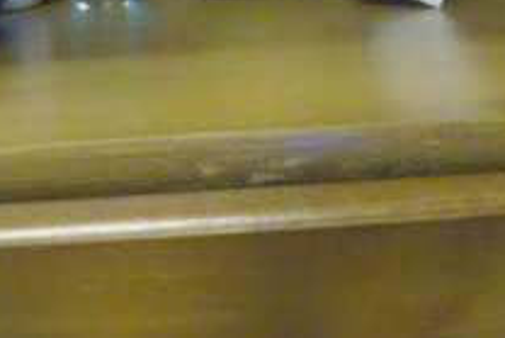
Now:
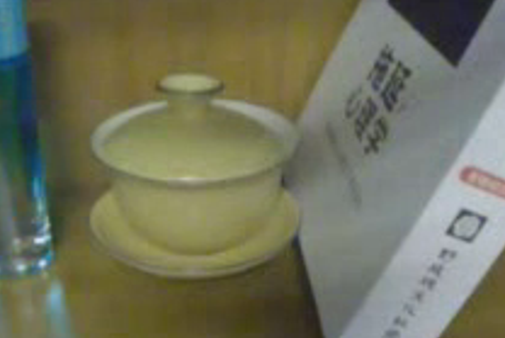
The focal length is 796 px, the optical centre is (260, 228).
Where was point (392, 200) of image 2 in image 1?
out of view
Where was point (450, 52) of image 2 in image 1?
out of view
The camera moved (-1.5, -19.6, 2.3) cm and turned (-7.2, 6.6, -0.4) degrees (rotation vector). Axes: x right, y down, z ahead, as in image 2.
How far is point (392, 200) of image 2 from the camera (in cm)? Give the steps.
In image 1: out of view, so can't triangulate
Depth ≈ 25.7 cm
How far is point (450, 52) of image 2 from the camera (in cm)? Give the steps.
In image 1: out of view, so can't triangulate
Depth ≈ 25.5 cm
